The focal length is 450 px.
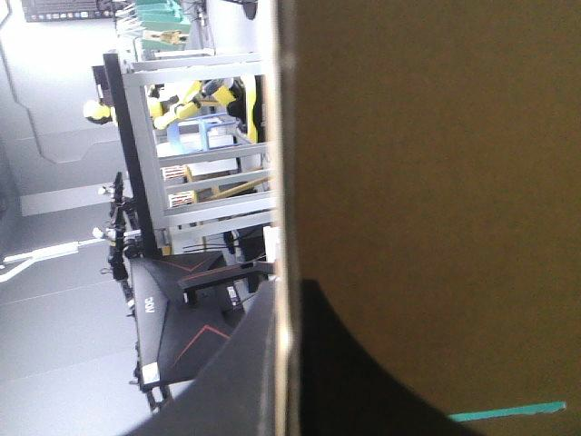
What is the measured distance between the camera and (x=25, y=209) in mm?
5012

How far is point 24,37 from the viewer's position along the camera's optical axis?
4.499 meters

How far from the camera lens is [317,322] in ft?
0.304

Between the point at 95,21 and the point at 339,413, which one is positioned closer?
the point at 339,413

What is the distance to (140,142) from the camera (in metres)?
1.464

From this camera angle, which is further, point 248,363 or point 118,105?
point 118,105

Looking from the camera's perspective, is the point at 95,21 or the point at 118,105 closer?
the point at 118,105

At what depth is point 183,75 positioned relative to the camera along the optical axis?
59.88 inches

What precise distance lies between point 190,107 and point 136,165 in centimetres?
151.4

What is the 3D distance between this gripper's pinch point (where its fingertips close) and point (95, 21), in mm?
5245

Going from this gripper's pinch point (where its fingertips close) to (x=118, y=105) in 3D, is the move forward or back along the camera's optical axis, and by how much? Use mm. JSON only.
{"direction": "forward", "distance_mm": 1269}

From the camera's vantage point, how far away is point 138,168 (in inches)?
59.04

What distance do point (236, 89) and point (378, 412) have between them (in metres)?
3.039

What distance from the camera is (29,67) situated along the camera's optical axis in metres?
4.591

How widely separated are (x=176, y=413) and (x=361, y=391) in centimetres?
2.7

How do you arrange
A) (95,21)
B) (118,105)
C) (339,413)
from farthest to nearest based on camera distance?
(95,21) → (118,105) → (339,413)

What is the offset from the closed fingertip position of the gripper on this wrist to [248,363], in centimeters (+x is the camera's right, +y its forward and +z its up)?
(-0.8, -4.2, 0.2)

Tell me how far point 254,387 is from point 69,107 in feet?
17.608

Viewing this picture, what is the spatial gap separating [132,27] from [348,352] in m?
3.299

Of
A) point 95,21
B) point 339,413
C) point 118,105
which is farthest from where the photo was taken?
point 95,21

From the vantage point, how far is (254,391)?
69mm

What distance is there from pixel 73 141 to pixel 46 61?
2.783 feet

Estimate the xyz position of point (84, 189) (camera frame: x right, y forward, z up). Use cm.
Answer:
(-228.5, 512.0, 7.1)

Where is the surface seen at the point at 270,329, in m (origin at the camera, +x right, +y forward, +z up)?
(-0.003, 0.090, -0.027)

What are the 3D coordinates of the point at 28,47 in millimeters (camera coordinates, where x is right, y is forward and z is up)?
(-2577, 4532, 1480)

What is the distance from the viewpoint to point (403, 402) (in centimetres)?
6.6
